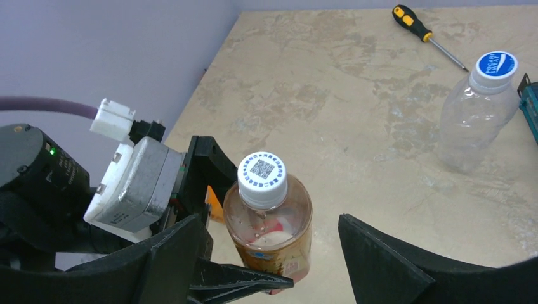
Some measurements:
Would the fingertips end up short of the white cap near x=262, y=177 if the gripper moved forward exactly 10 mm? Answer yes or no.
yes

what's the camera-frame offset from the white cap near x=262, y=177 to the amber-orange plastic bottle near x=268, y=202 (left/right, up/down, forward/back)? (Unit: mm)
3 mm to the right / 16 mm down / 8 mm forward

